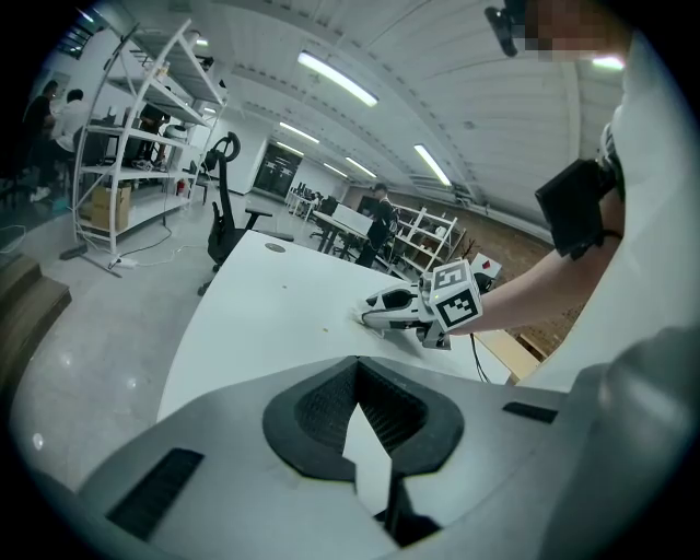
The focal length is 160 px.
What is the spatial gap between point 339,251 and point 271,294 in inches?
145.08

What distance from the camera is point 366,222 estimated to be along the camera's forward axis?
2.234 meters

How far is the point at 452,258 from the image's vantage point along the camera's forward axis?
370.6cm

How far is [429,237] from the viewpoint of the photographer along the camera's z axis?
4.079 m

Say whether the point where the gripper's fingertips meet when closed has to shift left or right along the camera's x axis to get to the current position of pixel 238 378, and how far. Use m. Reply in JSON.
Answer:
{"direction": "left", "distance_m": 0.113}

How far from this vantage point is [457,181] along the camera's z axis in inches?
124.84

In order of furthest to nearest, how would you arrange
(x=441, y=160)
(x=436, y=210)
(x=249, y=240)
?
(x=436, y=210)
(x=441, y=160)
(x=249, y=240)

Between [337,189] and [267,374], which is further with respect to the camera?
[337,189]

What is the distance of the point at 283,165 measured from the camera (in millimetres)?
5139

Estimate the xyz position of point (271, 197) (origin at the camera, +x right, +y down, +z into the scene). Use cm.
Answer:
(-309.2, -302.9, 550.2)

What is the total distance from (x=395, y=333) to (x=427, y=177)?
4858 mm

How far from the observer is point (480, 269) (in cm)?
270.0

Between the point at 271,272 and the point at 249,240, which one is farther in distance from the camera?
the point at 249,240

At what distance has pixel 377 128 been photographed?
2.830 metres

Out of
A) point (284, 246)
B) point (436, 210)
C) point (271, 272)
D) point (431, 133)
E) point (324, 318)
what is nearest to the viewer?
point (324, 318)

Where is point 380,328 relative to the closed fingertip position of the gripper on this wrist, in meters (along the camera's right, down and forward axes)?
(0.039, 0.039, 0.182)

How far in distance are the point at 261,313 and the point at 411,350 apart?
0.889 ft

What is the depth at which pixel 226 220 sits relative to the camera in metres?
0.785

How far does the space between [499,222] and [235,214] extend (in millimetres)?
5931

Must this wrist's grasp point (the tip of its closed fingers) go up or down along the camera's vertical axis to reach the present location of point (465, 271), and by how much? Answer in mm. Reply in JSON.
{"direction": "up", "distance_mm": 62}

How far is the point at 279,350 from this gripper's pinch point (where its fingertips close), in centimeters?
11.7

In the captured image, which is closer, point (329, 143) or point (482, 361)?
point (482, 361)

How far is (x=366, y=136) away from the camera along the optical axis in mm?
3238

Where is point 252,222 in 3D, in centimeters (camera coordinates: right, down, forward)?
(-89.3, -48.5, 127.9)

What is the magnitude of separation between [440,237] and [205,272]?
13.626 ft

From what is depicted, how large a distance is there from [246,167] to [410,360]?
709.0 centimetres

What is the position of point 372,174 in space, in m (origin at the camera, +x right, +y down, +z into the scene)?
(0.610, -3.455, 4.990)
